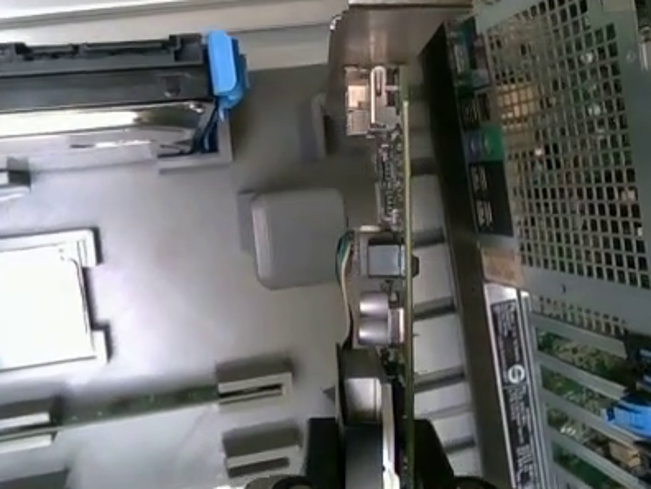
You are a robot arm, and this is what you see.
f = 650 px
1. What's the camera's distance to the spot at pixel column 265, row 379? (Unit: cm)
31.3 centimetres
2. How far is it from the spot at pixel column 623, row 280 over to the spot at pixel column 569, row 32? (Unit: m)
0.094 metres
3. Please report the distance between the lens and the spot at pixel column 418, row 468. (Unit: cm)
12.5 centimetres
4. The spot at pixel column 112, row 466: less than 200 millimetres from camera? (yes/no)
no
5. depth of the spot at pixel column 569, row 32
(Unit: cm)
23.7 centimetres
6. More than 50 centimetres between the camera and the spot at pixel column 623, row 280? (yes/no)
no
